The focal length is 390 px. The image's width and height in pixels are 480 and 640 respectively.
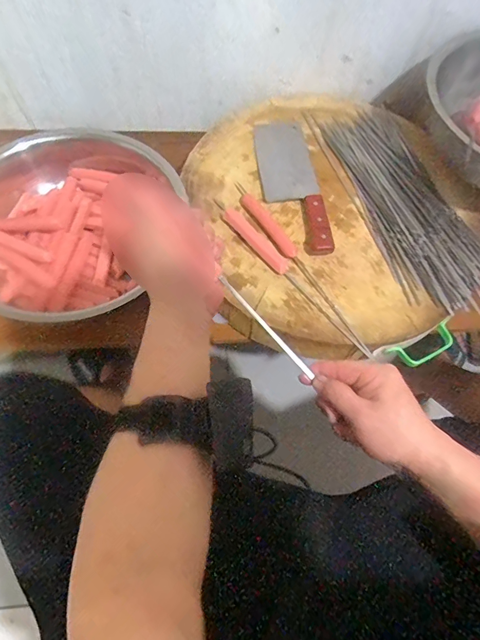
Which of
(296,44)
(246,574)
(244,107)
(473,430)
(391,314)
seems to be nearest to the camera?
(246,574)

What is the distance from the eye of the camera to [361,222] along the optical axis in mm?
577

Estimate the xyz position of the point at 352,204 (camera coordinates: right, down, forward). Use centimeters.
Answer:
(16.9, -17.3, 58.6)

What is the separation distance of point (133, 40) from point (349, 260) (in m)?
0.451

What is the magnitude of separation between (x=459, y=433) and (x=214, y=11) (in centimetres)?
101.2

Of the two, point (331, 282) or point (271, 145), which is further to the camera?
point (271, 145)

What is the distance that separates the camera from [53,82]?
24.73 inches

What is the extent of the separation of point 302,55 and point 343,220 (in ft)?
0.902

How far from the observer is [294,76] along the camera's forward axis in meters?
0.640

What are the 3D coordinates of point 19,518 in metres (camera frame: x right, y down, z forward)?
(-0.200, 0.179, 0.354)

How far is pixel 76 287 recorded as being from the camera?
1.836 feet

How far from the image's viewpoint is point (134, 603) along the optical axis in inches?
8.78

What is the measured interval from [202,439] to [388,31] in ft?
2.113

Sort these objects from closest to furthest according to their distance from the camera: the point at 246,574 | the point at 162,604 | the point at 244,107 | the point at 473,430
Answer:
the point at 162,604
the point at 246,574
the point at 244,107
the point at 473,430

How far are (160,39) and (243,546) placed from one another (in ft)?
2.213

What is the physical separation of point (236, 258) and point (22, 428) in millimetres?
323

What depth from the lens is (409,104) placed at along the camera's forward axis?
0.678 metres

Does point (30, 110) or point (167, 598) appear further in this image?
point (30, 110)

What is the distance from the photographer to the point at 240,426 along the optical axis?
32.6 centimetres

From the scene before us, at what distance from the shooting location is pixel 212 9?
21.53 inches

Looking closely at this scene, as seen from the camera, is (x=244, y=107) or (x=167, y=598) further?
(x=244, y=107)

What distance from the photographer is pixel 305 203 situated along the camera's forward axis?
0.575 m

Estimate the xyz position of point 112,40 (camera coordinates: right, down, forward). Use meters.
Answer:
(-0.187, -0.409, 0.574)
